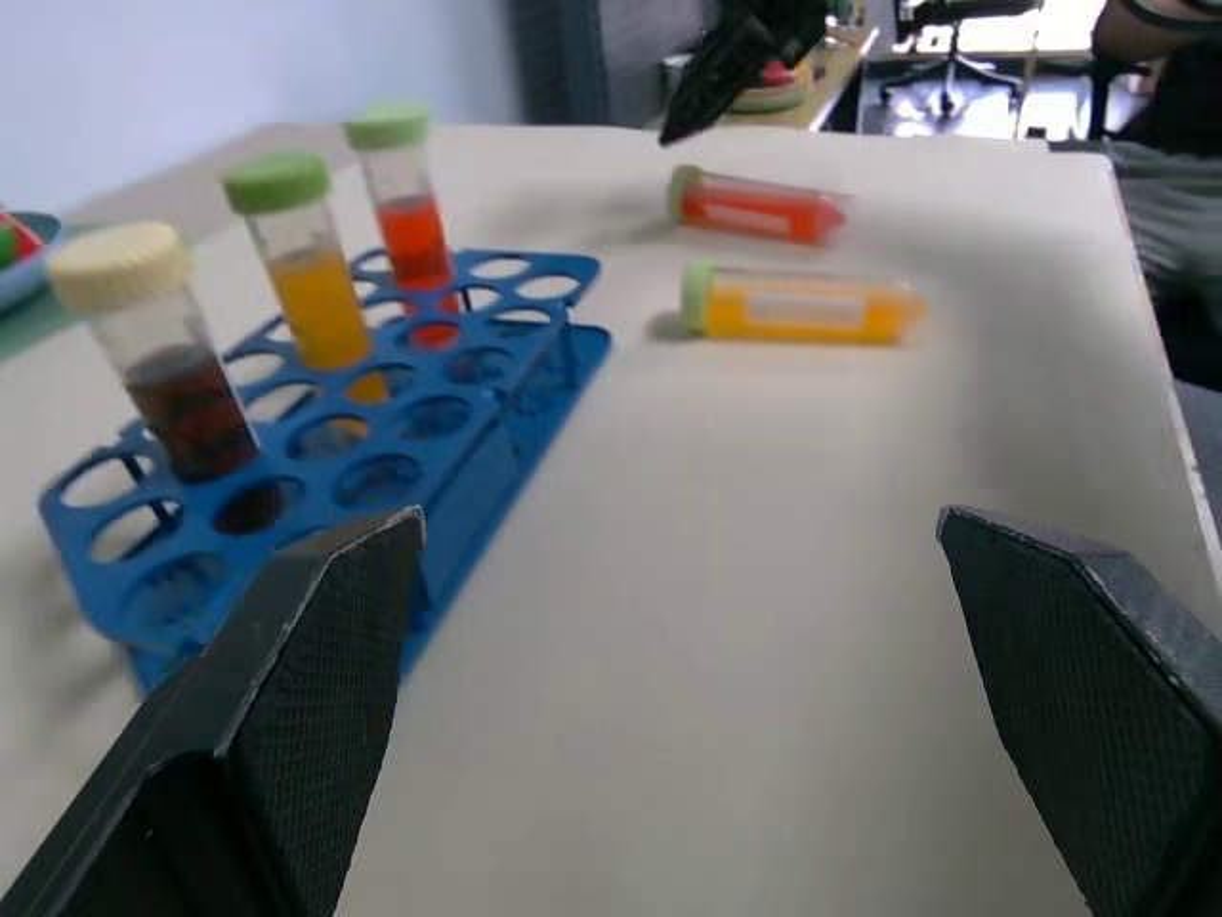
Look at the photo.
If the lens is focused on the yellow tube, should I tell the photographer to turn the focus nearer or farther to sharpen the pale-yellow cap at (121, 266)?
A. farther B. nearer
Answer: B
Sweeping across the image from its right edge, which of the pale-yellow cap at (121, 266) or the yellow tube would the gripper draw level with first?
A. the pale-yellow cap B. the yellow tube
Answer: B
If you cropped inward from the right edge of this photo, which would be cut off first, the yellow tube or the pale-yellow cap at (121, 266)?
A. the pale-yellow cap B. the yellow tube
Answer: B
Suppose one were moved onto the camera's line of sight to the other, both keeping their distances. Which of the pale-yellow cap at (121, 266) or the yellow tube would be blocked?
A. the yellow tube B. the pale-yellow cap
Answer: A
